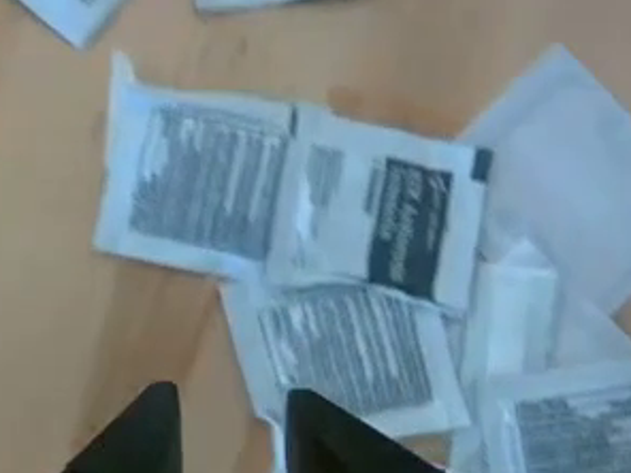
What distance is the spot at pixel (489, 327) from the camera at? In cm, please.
19.7 cm.

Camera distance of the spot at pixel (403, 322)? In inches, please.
7.5 in.

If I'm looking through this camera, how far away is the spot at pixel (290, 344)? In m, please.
0.183 m.

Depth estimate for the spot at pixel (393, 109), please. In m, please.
0.203 m.

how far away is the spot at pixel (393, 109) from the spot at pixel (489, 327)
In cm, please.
6.5 cm.

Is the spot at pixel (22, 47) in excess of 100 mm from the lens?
Yes.

